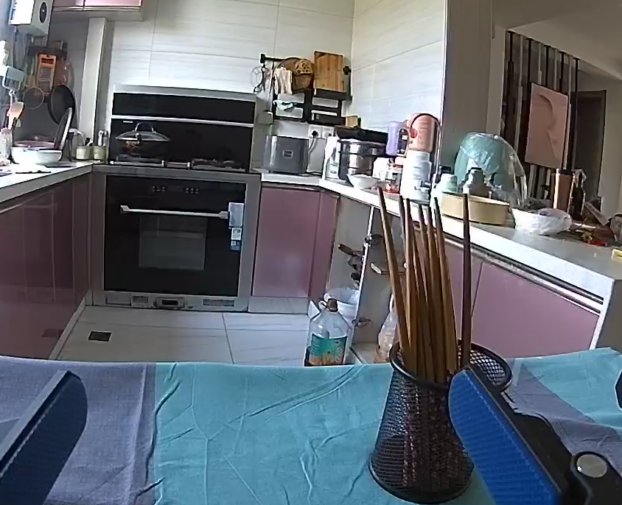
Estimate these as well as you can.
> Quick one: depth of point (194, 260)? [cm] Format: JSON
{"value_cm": 236.3}
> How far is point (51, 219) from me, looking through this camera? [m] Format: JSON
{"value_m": 1.507}
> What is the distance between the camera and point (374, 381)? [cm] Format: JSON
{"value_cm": 43.6}
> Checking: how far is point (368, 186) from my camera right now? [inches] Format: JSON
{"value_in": 79.2}
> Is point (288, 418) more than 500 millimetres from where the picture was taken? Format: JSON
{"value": false}
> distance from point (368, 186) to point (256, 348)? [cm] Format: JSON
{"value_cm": 90.0}
